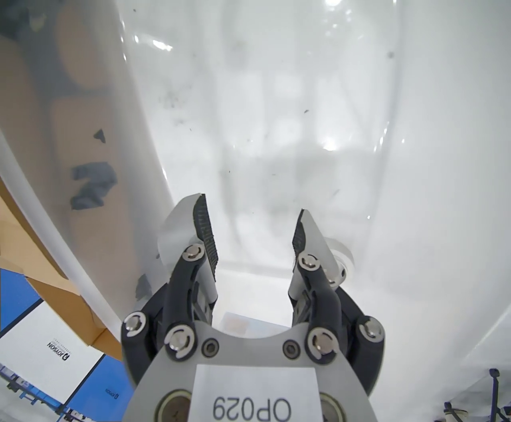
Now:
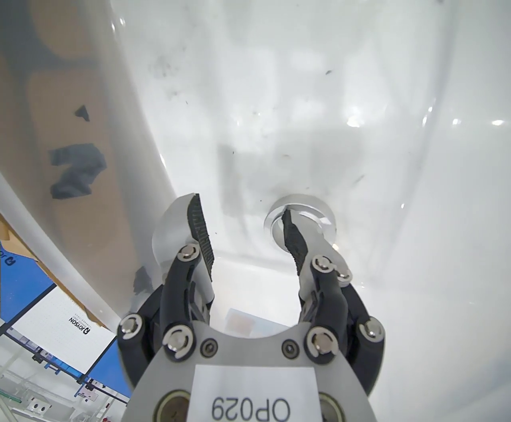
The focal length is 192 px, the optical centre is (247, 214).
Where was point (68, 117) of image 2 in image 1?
[86, 138]
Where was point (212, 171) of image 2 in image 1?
[211, 187]
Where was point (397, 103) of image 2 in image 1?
[360, 133]
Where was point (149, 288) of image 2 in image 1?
[149, 294]
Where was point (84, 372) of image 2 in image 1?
[63, 402]
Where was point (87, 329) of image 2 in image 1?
[66, 355]
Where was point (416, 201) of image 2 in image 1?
[382, 210]
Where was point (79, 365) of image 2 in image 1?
[57, 393]
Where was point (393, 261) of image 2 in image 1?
[369, 264]
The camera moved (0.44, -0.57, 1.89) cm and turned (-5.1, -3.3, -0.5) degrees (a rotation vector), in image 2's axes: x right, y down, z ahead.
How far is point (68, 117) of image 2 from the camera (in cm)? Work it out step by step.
In image 1: (86, 138)
Lens distortion: too large to triangulate
Depth ≈ 9.7 cm
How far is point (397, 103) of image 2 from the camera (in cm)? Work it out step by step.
In image 1: (360, 133)
Lens distortion: too large to triangulate
Depth ≈ 8.6 cm
